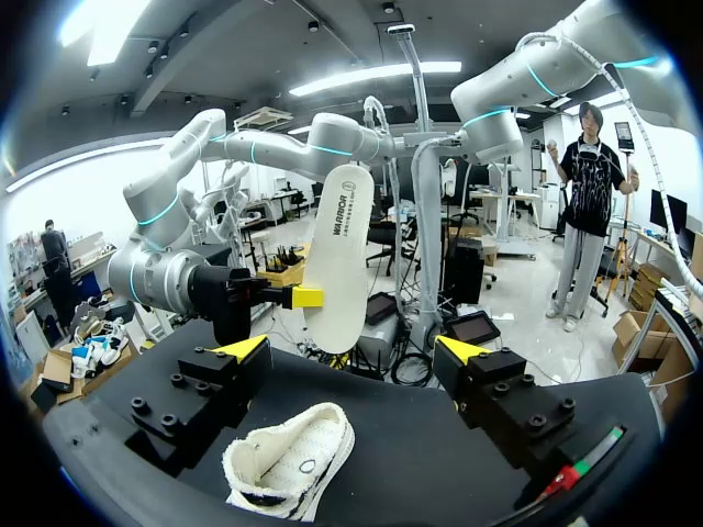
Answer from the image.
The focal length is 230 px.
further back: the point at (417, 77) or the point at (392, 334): The point at (392, 334)
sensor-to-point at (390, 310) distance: 1279 millimeters
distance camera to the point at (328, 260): 289 millimeters
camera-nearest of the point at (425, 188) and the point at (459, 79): The point at (425, 188)
